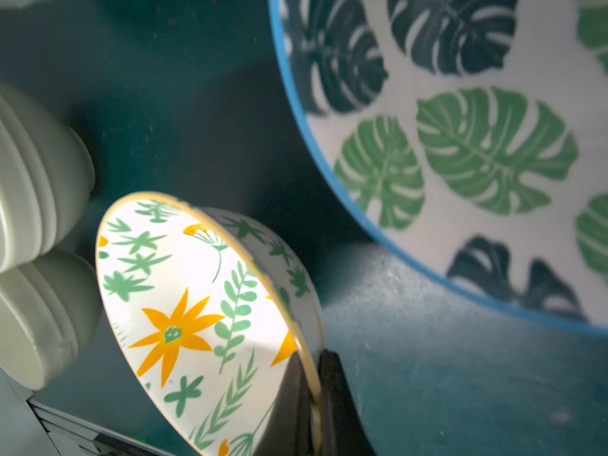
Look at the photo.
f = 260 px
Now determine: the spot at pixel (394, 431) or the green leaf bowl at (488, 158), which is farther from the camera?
spot at pixel (394, 431)

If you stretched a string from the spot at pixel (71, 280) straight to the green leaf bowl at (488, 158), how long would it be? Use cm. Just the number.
27.4

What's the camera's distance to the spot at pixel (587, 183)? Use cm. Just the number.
6.7

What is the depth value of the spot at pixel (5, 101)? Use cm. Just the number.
13.1

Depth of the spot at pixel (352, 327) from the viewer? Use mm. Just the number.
154

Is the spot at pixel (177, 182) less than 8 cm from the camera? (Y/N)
N

